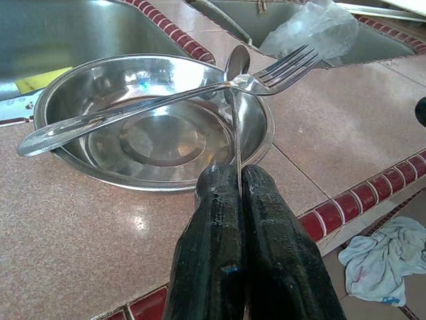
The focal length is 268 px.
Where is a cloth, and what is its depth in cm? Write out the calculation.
Pixel: (383, 256)
Endpoints: (381, 227), (381, 302)
Size in the image = 302 − 227 = 75 px
Actual size ≈ 27.1 cm
Depth = focal length × actual size / size in the image = 268 × 27.1 / 75 = 96.8 cm
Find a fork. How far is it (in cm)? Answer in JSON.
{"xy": [294, 63], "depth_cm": 18.9}
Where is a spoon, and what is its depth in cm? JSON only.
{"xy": [237, 61], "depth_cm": 18.4}
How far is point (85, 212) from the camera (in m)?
0.145
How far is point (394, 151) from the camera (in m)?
0.240
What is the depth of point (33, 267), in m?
0.121
